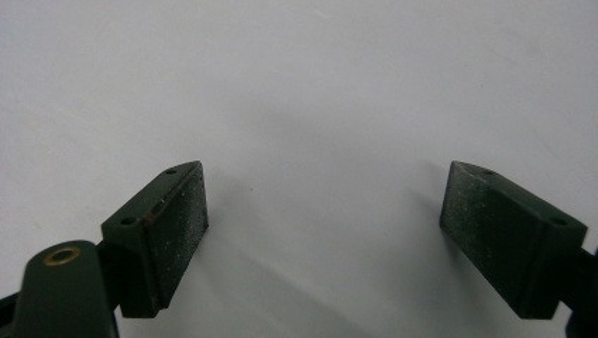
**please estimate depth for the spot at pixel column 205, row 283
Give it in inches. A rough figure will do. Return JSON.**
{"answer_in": 4}

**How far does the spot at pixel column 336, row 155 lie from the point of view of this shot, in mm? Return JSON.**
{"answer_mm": 115}

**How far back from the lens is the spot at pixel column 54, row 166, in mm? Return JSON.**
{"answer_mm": 112}

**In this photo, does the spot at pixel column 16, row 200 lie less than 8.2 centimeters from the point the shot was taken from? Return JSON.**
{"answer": false}

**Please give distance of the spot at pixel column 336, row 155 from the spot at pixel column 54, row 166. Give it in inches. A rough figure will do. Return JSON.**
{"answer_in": 4}

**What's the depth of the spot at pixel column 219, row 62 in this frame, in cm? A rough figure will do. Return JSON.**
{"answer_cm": 13}

